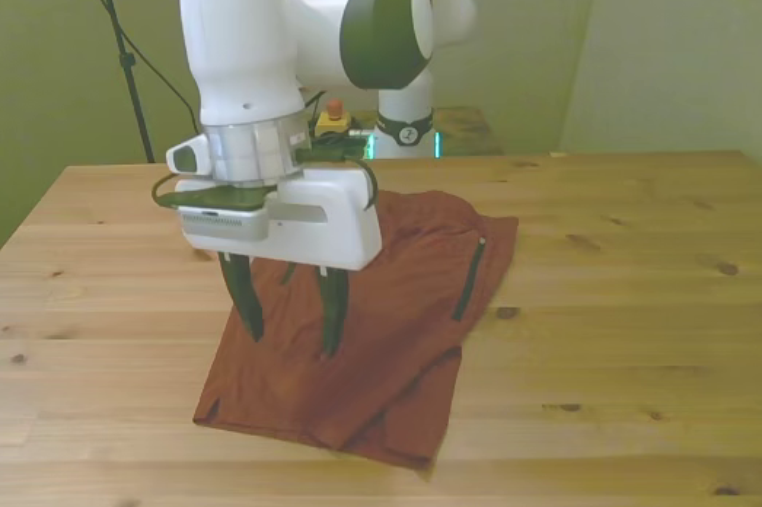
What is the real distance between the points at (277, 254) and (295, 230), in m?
0.033
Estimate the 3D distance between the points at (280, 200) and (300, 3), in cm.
16.8
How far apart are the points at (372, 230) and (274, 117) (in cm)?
11.7
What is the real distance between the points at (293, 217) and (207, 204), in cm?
9.9
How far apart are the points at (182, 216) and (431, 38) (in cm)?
27.5
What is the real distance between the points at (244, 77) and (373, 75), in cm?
10.7
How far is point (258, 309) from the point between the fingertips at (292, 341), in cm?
4.7
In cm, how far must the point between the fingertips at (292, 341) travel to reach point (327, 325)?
6.5
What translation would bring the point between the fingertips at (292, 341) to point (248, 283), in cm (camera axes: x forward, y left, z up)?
0.2, 4.2, 5.5
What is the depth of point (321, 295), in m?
0.493
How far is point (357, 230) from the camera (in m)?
0.442
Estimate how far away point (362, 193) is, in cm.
44.3
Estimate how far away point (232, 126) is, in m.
0.442
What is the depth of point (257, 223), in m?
0.498
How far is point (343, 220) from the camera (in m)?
0.443
